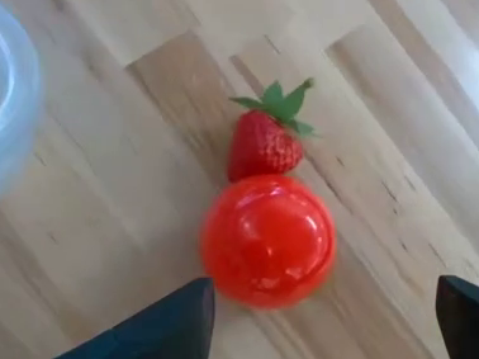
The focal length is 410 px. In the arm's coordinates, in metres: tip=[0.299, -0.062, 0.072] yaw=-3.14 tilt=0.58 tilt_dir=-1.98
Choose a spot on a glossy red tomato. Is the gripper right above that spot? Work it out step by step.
Glossy red tomato: at (268, 228)
Spot straight below the gripper: (287, 292)
Offset right in the picture ≈ -0.009 m
Offset up in the picture ≈ 0.023 m
Picture right, in the arm's axes = (cos(yaw), sin(yaw)) = (cos(-3.14), sin(-3.14)) = (-1.000, -0.002)
Picture up, in the arm's axes = (-sin(yaw), cos(yaw)) = (0.002, -1.000)
Move = offset right × picture right + offset up × picture up = -0.009 × (-1.000, -0.002) + 0.023 × (0.002, -1.000) = (0.009, -0.023) m
New position = tip + move = (0.299, -0.062) + (0.009, -0.023) = (0.308, -0.085) m
Distance to move = √(0.009² + (-0.023)²) = 0.025 m
Lined up (within 0.02 m)? 0.025 ≥ 0.02, so no
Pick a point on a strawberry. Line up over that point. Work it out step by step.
Strawberry: at (268, 133)
Spot straight below the gripper: (287, 292)
Offset right in the picture ≈ -0.007 m
Offset up in the picture ≈ 0.064 m
Picture right, in the arm's axes = (cos(yaw), sin(yaw)) = (cos(-3.14), sin(-3.14)) = (-1.000, -0.002)
Picture up, in the arm's axes = (-sin(yaw), cos(yaw)) = (0.002, -1.000)
Move = offset right × picture right + offset up × picture up = -0.007 × (-1.000, -0.002) + 0.064 × (0.002, -1.000) = (0.007, -0.064) m
New position = tip + move = (0.299, -0.062) + (0.007, -0.064) = (0.306, -0.126) m
Distance to move = √(0.007² + (-0.064)²) = 0.064 m
Lined up before the move (within 0.02 m)? 0.064 ≥ 0.02, so no
